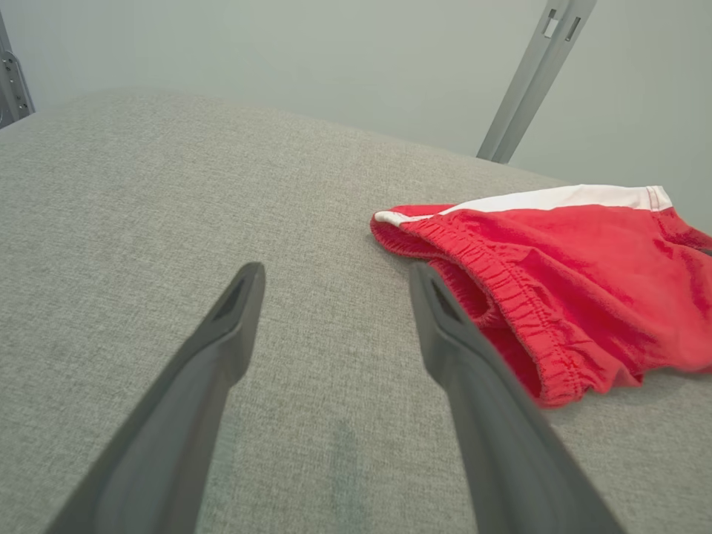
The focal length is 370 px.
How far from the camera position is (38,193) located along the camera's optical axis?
0.215 metres

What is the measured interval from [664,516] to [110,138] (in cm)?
41.9

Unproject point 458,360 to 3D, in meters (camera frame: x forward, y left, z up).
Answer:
(0.077, -0.021, -0.019)

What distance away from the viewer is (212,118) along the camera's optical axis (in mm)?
332

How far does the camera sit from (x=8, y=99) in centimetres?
68.5

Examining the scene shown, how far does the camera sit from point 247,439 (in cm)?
14.6

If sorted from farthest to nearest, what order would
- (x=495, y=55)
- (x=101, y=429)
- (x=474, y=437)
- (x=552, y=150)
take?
1. (x=552, y=150)
2. (x=495, y=55)
3. (x=101, y=429)
4. (x=474, y=437)

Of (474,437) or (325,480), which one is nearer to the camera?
(474,437)

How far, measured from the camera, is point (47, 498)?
11.7 cm

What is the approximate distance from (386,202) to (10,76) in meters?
0.934

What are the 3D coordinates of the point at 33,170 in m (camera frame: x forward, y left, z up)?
(0.231, 0.231, 0.069)

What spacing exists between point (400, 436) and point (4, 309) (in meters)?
0.196

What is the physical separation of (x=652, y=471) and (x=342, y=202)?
22.7cm

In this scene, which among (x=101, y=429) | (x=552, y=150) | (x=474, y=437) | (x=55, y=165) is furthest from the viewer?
(x=552, y=150)

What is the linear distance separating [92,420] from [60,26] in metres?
0.854

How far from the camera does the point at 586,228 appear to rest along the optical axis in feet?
0.892

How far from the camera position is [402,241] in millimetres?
226

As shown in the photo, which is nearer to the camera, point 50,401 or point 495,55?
point 50,401

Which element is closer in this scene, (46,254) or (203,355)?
(203,355)

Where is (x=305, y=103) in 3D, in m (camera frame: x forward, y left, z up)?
(0.674, 0.095, 0.316)

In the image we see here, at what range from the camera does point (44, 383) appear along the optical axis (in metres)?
0.140

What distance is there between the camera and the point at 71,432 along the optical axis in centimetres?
13.2

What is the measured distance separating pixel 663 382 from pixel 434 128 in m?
0.573
